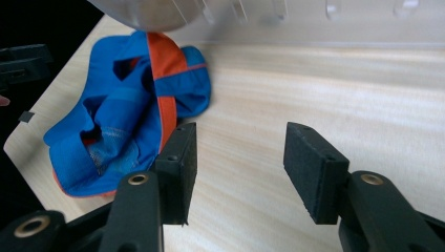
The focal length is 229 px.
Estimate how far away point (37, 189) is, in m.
0.287
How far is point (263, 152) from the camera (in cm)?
16.9
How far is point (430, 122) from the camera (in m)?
0.130
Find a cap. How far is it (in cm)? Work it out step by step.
Pixel: (126, 119)
Edges: (54, 174), (178, 47)
Size in pixels = √((178 − 54)² + (174 − 47)²) = 177 px
True size ≈ 16.4 cm
Distance from the camera = focal length × true size / size in pixels = 229 × 16.4 / 177 = 21.2 cm
